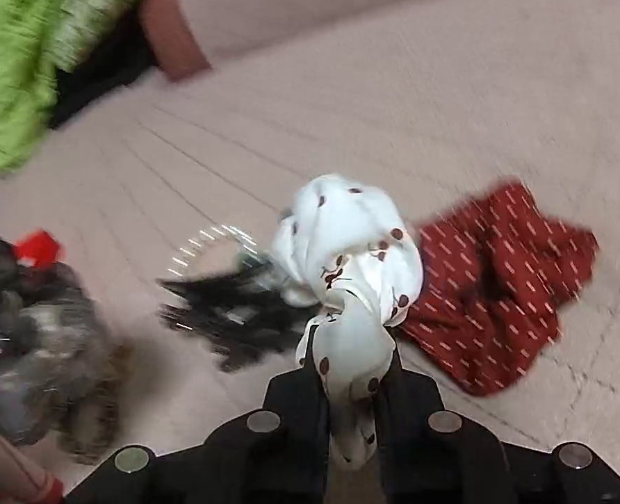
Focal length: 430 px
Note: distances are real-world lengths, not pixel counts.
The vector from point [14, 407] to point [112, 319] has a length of 15.3 cm.
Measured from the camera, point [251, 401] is 20.1 cm away.
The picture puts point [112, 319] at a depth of 28.7 cm.
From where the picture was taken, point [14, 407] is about 13.6 cm away.
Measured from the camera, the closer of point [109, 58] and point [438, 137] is point [438, 137].
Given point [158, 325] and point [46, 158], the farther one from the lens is point [46, 158].
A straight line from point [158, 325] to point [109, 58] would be 59.5 cm long.
